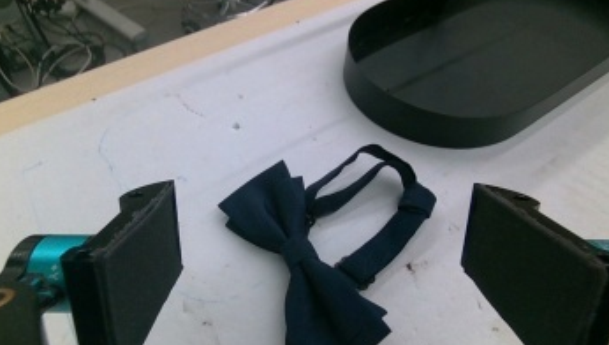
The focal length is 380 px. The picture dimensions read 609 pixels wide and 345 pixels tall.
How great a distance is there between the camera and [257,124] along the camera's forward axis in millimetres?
287

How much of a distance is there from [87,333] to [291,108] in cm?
24.8

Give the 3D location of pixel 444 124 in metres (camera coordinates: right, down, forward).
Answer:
(0.092, -0.032, 0.257)

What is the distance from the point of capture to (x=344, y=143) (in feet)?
0.904

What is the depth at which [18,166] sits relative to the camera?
256mm

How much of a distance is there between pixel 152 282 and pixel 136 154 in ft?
0.679

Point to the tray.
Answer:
[491,113]

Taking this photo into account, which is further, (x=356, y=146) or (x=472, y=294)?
(x=356, y=146)

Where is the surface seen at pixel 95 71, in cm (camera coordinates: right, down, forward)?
(-19.8, -9.6, 35.4)

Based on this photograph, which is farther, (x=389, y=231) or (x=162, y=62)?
(x=162, y=62)

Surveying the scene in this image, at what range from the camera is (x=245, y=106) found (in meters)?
0.298

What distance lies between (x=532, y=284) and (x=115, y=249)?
8.2 cm

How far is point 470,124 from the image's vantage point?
0.255m

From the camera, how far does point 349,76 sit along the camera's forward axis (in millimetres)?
293

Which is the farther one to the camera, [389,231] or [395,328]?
[389,231]

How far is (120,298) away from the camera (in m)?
0.068

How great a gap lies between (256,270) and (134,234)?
14.6 cm

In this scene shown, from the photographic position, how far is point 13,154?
0.864 ft

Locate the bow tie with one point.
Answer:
(308, 264)
